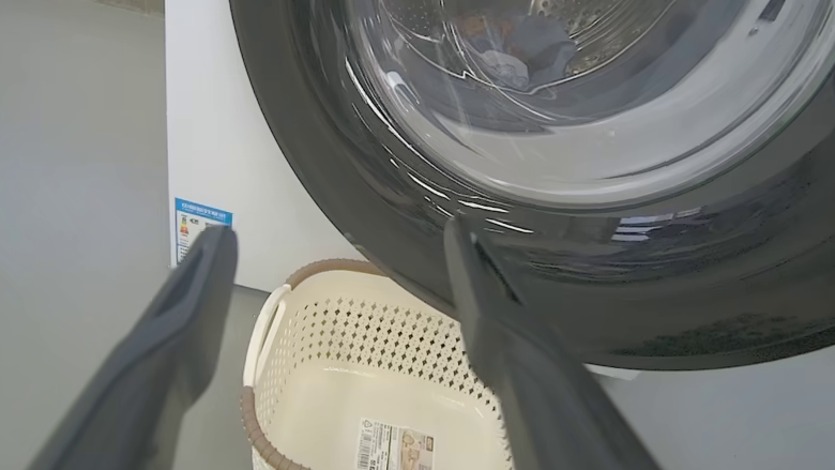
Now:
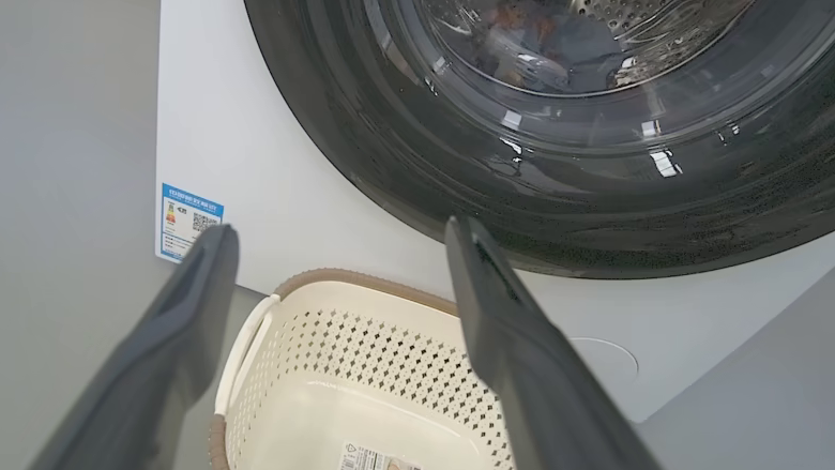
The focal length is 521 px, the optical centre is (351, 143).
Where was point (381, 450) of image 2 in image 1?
[396, 423]
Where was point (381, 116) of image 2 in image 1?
[365, 114]
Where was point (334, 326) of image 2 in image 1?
[341, 313]
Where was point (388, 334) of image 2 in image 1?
[391, 316]
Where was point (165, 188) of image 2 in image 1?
[178, 203]
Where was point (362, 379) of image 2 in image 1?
[372, 362]
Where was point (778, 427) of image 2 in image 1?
[764, 376]
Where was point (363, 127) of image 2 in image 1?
[350, 126]
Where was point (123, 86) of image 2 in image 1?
[124, 120]
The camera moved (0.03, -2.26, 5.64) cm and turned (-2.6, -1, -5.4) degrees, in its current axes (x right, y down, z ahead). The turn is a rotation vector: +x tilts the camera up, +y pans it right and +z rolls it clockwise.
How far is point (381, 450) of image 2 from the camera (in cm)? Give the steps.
Match in image 1: (396, 423)
Lens distortion: small
With the camera's turn undone = (396, 423) rotated by (2.6, 1, 5.4) degrees = (379, 397)
Disparity in y = 397 − 450 = -53 px
Pixels from centre = 397 − 143 = 254 px
Depth = (focal length × move down − pixels from centre × move ahead) / disparity = (521 × (-2.26) − 254 × 5.64) / (-53) = (-1177.46 − 1432.56) / (-53) = -2610.02 / (-53) = 49.2 cm
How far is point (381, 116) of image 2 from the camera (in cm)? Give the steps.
Match in image 1: (365, 114)
Lens distortion: small
With the camera's turn undone = (365, 114) rotated by (2.6, 1, 5.4) degrees = (378, 92)
Disparity in y = 92 − 116 = -24 px
Pixels from centre = 92 − 143 = -51 px
Depth = (focal length × move down − pixels from centre × move ahead) / disparity = (521 × (-2.26) − (-51) × 5.64) / (-24) = (-1177.46 − (-287.64)) / (-24) = -889.82 / (-24) = 37.1 cm
